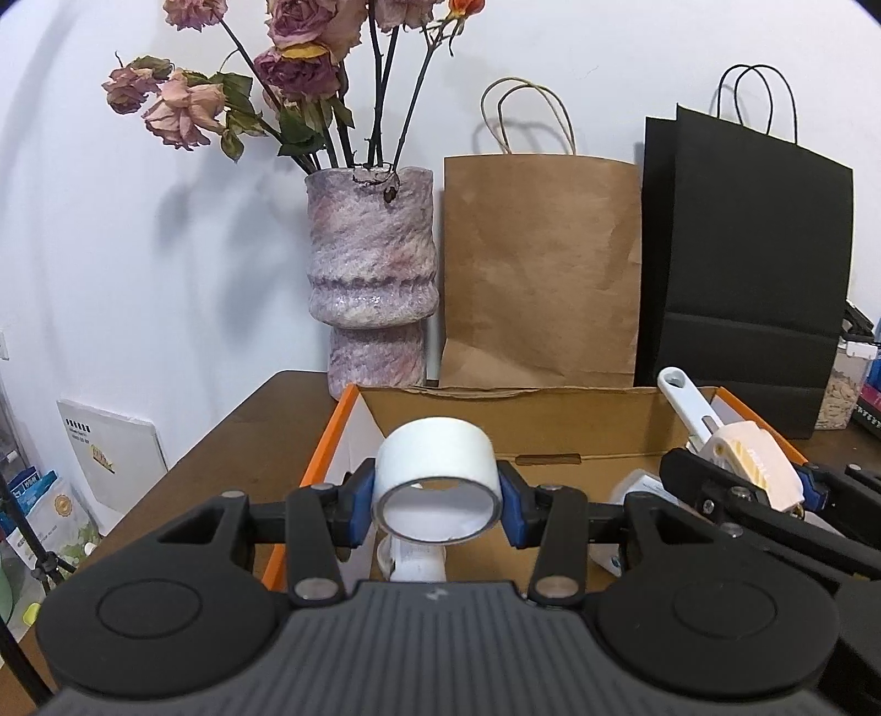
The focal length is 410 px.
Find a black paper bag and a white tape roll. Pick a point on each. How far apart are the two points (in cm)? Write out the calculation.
Black paper bag: pixel (748, 217), depth ≈ 29.0 cm
White tape roll: pixel (451, 451), depth ≈ 12.4 cm
Gap across the image ≈ 33.7 cm
Depth gap = 29.0 − 12.4 = 16.6 cm
Total distance = √(gap across the image² + depth gap²) = √(33.7² + 16.6²) = 37.6 cm
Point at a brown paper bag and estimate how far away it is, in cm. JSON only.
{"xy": [543, 252], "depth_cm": 38.1}
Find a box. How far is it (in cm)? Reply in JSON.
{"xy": [585, 438], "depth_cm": 33.5}
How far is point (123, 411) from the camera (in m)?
0.66
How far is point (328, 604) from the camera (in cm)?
5.6
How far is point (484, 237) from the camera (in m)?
0.40
